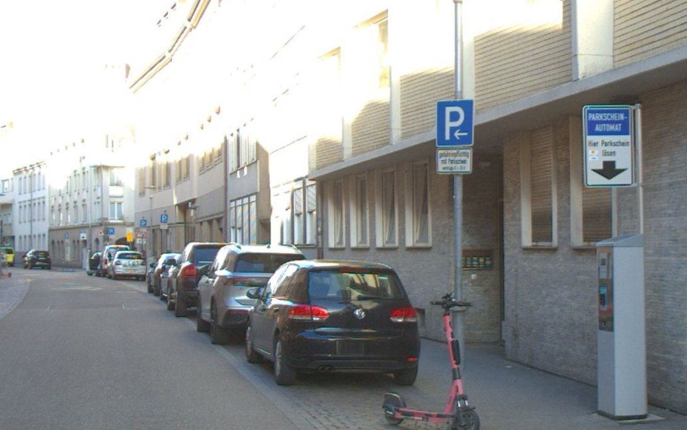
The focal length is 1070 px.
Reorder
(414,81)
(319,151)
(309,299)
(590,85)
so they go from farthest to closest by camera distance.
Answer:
(319,151), (414,81), (309,299), (590,85)

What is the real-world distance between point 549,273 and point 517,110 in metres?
2.19

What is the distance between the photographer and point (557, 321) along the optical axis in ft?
44.2

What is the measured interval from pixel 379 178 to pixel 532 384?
9314 mm

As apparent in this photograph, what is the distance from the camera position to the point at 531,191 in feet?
47.7

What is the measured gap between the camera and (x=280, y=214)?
31571 mm

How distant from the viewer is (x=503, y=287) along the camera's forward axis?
58.4 ft

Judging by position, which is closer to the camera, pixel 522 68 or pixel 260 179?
pixel 522 68

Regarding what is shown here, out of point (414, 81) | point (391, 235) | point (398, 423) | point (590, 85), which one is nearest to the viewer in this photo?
point (398, 423)

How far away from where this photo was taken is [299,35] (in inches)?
1114

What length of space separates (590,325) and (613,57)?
3286mm

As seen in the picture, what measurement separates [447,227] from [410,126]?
5.74 feet

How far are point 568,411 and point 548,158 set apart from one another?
4.42 meters

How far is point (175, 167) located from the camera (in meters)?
60.9

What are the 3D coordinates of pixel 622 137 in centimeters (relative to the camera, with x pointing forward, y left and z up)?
(1020, -269, 71)

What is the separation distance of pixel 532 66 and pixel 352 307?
3673 mm

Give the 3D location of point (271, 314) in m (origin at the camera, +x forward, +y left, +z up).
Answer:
(14.08, 0.94, -1.25)

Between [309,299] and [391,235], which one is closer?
[309,299]

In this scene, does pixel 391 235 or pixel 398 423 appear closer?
pixel 398 423

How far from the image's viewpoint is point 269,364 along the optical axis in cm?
1513

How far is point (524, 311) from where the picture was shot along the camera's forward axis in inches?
580

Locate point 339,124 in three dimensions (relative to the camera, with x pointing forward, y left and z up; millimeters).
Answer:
(23871, 76, 1923)

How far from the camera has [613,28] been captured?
11.0 meters
